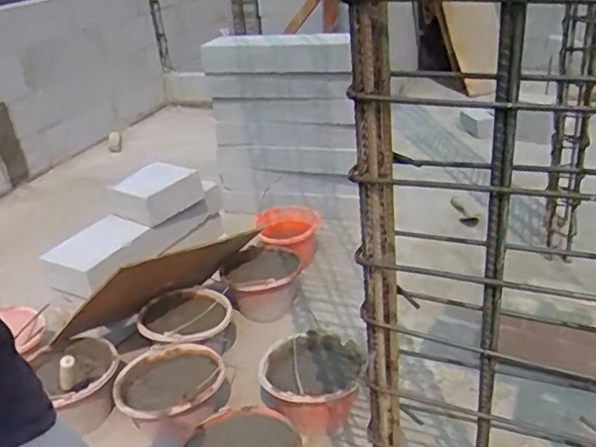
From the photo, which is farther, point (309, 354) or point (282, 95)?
point (282, 95)

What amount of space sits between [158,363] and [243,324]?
0.397m

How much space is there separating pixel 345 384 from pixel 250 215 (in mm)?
1198

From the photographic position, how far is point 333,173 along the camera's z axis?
7.389ft

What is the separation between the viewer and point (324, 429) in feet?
4.525

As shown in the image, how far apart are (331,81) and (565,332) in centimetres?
116.6

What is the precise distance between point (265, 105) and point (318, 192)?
410 millimetres

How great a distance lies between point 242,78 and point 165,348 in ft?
4.048

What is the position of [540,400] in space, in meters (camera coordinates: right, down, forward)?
(0.578, 0.423, 1.407)

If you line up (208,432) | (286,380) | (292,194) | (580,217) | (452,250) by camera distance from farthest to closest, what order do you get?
1. (292,194)
2. (580,217)
3. (452,250)
4. (286,380)
5. (208,432)

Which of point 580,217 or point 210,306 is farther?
point 580,217

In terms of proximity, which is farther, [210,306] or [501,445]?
[210,306]

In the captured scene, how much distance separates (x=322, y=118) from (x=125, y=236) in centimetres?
86.0

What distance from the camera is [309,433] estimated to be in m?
1.383

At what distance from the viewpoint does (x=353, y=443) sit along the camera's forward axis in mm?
1356

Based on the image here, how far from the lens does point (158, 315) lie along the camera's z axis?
1612 millimetres

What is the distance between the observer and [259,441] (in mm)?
1215

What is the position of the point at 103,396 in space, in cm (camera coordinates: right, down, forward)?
(-48.7, 43.3, 147.4)

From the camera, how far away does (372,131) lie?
65.4cm

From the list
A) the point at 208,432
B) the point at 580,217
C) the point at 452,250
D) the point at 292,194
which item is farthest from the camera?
the point at 292,194

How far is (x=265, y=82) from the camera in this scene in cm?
232.7

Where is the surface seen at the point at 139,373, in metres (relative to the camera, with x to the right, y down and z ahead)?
(-0.390, 0.369, 1.446)

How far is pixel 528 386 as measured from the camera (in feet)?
4.661
